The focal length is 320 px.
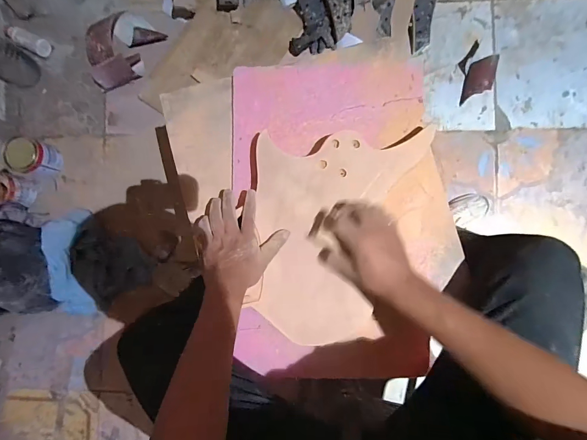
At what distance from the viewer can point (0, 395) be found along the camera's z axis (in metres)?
0.962

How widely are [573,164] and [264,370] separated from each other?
1029 millimetres

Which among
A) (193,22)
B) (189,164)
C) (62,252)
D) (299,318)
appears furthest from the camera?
(193,22)

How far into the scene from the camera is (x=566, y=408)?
0.294 m

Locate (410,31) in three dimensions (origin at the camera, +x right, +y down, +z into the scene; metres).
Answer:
(0.337, -0.550, 0.970)

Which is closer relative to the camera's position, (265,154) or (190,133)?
(265,154)

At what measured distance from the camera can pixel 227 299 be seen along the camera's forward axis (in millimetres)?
419

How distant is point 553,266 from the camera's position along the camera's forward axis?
18.21 inches

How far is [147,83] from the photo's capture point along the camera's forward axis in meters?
1.009

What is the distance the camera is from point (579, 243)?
957 millimetres

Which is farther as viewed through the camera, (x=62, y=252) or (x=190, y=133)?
(x=62, y=252)

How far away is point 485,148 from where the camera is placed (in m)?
0.967

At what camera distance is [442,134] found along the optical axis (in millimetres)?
970

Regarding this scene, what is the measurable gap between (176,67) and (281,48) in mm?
331

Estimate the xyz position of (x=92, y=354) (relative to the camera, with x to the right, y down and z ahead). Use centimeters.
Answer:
(-62.8, 41.8, 96.7)

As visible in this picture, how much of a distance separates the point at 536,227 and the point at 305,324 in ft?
2.703

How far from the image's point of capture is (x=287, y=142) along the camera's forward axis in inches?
22.75

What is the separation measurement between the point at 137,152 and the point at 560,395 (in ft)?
3.662

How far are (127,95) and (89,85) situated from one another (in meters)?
0.173

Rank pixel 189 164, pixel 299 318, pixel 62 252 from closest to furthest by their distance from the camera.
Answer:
pixel 299 318
pixel 189 164
pixel 62 252

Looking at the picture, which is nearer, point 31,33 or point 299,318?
point 299,318

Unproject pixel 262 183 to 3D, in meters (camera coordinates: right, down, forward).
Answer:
(-0.051, -0.058, 0.525)

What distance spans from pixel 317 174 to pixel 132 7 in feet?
3.165
